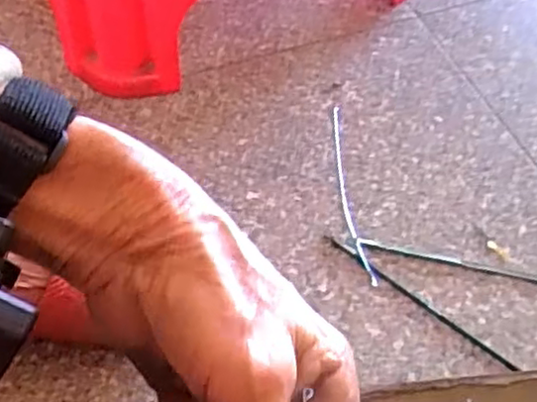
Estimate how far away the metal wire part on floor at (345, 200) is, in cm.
50.8
